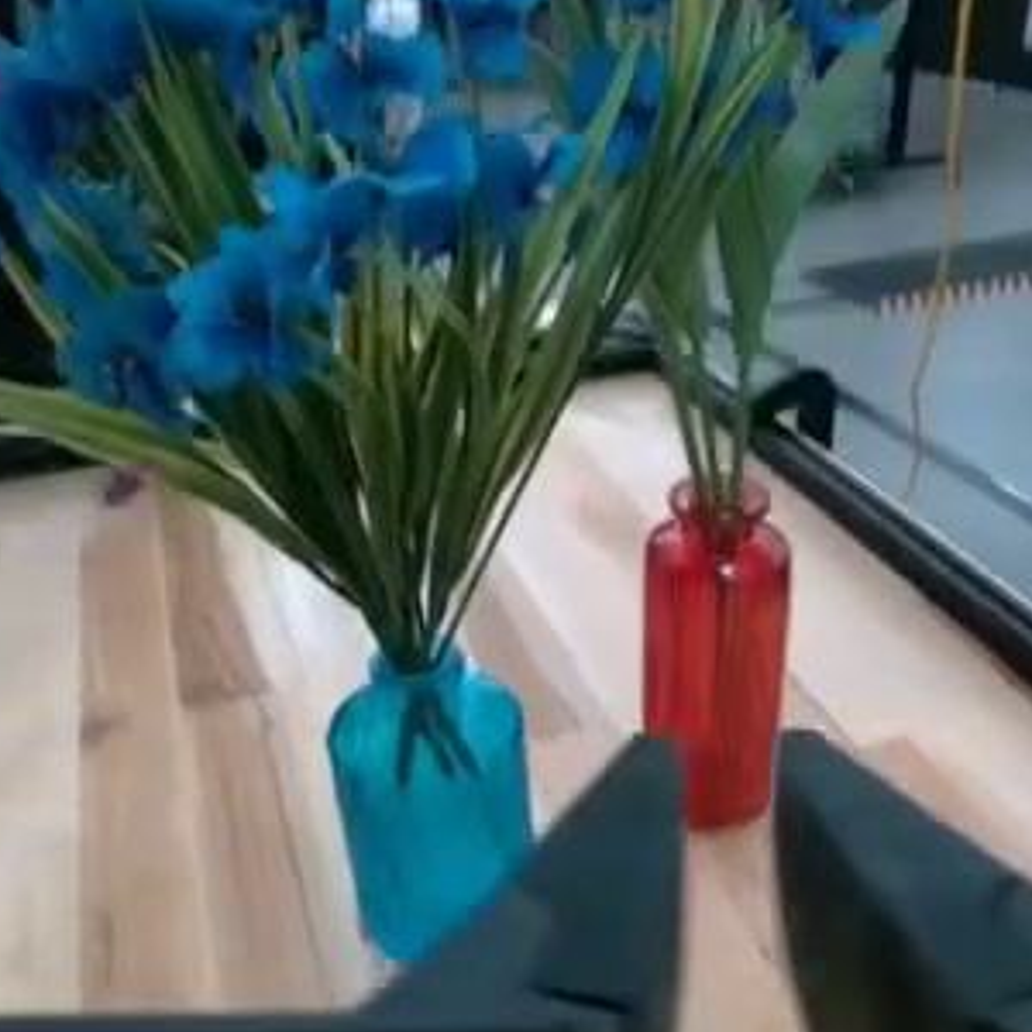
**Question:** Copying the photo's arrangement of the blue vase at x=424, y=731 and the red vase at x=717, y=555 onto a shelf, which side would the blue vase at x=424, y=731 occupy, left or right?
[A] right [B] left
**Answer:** [B] left

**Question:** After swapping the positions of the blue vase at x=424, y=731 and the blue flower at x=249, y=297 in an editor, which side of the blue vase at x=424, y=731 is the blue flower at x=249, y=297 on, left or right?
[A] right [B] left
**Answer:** [A] right

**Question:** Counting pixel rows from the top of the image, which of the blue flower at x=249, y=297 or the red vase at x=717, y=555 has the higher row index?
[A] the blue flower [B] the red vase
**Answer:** [B] the red vase

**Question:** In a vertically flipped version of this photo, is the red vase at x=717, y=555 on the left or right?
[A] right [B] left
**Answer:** [A] right

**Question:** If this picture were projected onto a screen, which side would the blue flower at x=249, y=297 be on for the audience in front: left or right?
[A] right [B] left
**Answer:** [B] left

